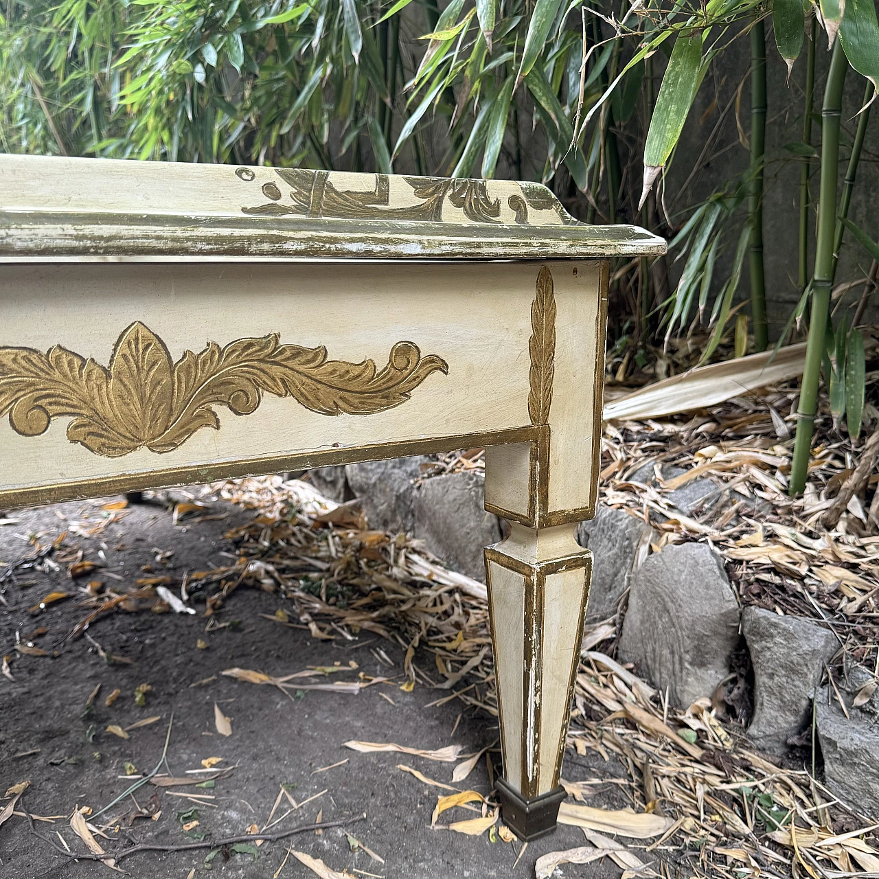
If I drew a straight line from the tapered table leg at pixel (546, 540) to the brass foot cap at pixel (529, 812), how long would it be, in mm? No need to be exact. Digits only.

219

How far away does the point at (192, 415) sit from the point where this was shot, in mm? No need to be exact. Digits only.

664

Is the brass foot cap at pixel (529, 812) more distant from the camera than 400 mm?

yes

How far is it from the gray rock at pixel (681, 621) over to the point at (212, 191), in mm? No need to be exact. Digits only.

559

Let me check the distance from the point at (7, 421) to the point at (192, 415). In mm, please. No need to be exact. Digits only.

105

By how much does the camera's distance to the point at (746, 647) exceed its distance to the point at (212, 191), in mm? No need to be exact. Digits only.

207

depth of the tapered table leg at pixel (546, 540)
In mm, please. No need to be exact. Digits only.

813

